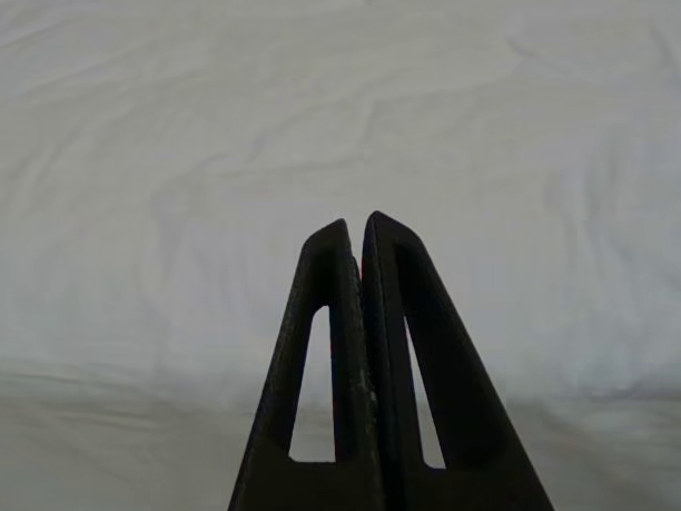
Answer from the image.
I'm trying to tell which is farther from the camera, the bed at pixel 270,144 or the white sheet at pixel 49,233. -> The bed.
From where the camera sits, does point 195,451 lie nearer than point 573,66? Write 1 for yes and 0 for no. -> 1
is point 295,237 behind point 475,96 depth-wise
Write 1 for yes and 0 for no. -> 0
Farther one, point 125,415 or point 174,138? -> Point 174,138.
